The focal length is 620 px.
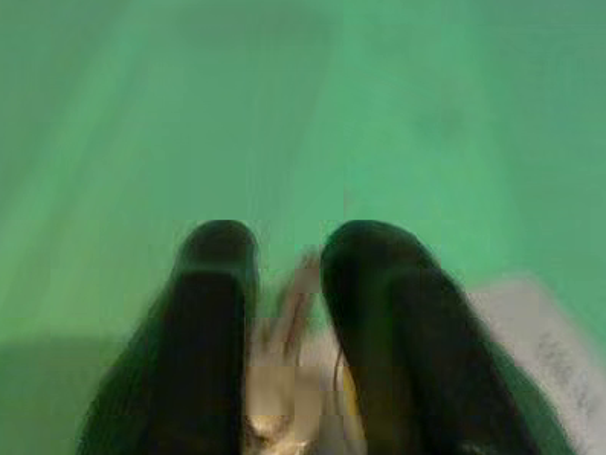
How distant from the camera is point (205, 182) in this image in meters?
0.167

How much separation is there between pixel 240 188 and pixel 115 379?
102mm

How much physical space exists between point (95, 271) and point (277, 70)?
9.4cm

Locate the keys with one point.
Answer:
[280,397]

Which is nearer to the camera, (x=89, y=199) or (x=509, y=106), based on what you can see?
(x=89, y=199)

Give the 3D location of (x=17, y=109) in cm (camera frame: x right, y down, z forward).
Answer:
(-8.5, -3.5, 17.5)

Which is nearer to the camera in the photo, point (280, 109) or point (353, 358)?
point (353, 358)

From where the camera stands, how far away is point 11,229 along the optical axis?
149 mm

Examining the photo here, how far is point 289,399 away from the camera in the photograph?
11.7 cm

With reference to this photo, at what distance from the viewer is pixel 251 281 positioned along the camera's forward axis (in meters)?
0.087

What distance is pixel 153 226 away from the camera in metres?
0.156

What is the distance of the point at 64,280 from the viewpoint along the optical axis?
5.63 inches

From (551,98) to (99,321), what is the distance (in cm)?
16.4

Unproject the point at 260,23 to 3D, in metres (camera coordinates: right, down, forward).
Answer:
(-0.015, -0.073, 0.217)

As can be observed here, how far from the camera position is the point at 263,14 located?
22.1 centimetres

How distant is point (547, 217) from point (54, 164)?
0.138m

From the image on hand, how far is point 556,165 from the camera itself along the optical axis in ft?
0.631

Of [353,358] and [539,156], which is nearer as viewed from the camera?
[353,358]
